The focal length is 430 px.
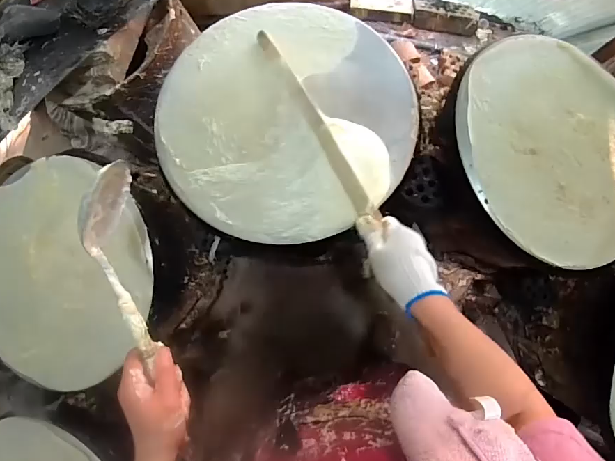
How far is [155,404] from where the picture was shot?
362 mm

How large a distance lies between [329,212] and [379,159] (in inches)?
4.12

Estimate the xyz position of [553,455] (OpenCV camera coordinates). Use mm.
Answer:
(206, 172, 271)

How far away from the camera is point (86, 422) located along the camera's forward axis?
0.658m

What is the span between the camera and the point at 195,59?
626mm

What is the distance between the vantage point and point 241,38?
61.9 centimetres

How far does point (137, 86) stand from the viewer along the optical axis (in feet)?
2.501

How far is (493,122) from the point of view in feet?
1.972

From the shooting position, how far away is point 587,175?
1.908 feet

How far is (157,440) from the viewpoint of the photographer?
1.165 feet

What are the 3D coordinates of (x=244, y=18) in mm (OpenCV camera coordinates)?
(-93, -346, 630)

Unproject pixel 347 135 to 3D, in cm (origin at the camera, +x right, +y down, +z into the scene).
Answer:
(5.5, -13.2, 57.9)

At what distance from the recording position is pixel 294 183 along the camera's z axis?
1.977ft
